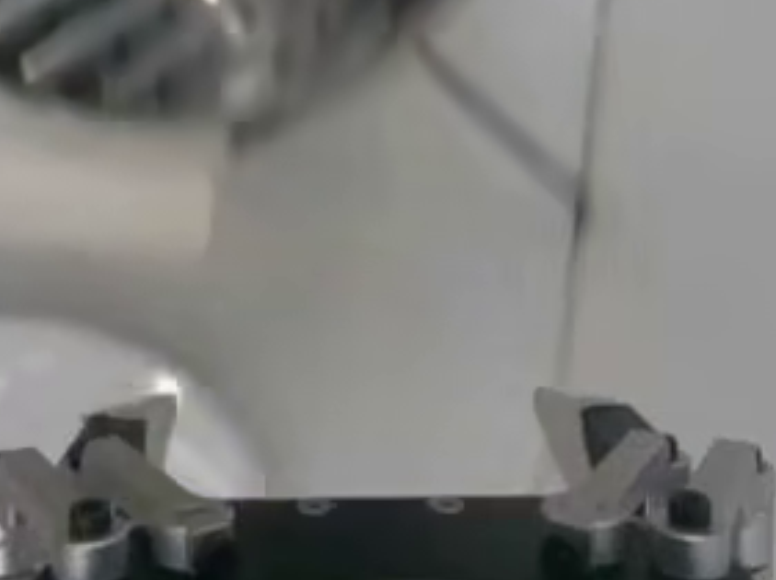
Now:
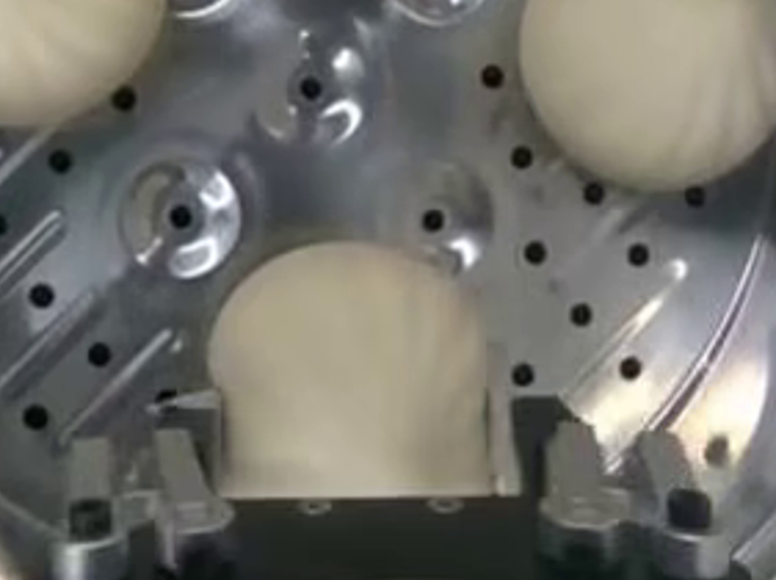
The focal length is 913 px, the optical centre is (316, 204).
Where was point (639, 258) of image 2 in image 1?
out of view
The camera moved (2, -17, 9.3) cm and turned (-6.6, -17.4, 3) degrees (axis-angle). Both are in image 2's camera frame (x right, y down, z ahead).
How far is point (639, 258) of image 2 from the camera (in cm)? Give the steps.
In image 1: out of view, so can't triangulate
Depth ≈ 26.6 cm
